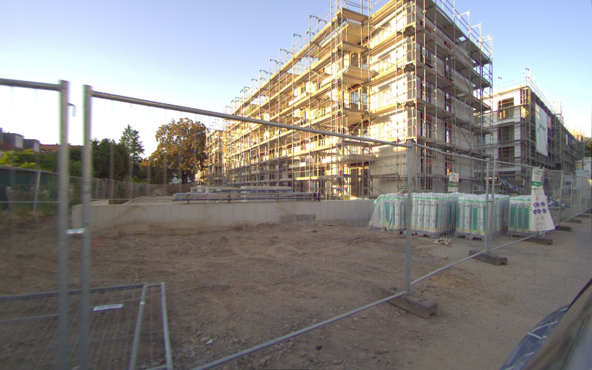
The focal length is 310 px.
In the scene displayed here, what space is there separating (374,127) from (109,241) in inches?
695

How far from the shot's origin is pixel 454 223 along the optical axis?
31.0 feet

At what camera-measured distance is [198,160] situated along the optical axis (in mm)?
66376

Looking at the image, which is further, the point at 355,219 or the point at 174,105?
the point at 355,219

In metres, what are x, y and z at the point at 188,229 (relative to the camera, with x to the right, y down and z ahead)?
(-3.15, 1.40, 9.33)

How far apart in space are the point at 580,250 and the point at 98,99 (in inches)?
376

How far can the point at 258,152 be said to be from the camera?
41501mm

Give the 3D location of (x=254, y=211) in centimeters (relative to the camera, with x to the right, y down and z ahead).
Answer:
(-124, 96, 1022)

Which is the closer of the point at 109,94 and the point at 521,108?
the point at 109,94

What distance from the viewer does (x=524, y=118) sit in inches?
1403

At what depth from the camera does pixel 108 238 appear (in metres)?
8.32

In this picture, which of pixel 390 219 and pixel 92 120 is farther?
pixel 390 219

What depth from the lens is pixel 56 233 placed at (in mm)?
9068

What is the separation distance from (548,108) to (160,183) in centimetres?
6823

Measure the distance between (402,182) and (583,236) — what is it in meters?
9.99

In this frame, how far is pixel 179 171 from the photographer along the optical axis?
63576mm

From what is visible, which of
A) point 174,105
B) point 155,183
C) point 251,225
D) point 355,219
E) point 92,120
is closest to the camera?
point 92,120

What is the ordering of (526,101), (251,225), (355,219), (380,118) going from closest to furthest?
(251,225)
(355,219)
(380,118)
(526,101)

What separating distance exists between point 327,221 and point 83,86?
1023 cm

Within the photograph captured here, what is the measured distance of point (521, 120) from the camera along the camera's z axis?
35.8 meters

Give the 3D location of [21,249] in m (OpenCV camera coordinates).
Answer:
(-5.93, 1.44, 6.70)

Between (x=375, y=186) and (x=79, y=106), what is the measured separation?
67.3 ft

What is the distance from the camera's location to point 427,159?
782 inches
